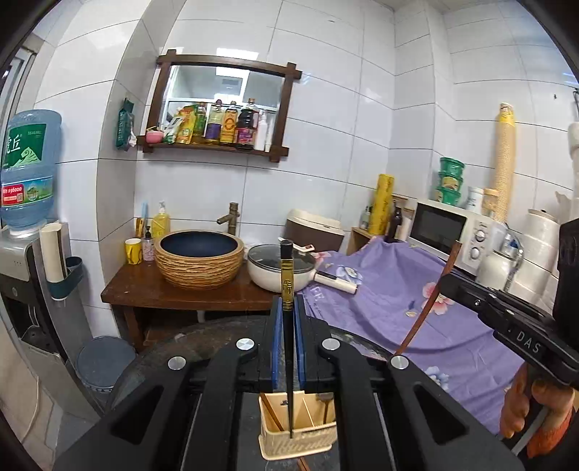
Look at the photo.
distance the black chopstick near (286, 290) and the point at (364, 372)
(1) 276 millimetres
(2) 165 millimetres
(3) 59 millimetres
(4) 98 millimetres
3
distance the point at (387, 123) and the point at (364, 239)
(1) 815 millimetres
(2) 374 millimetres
1
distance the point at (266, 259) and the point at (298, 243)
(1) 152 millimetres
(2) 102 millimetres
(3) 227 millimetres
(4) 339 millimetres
3
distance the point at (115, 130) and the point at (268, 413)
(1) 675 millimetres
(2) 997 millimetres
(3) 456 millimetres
2
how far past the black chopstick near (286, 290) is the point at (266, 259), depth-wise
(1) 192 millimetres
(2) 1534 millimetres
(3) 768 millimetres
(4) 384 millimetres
3
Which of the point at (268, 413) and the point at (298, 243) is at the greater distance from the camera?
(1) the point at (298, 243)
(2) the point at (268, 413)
1
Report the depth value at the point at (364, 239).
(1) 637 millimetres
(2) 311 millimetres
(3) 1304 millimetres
3
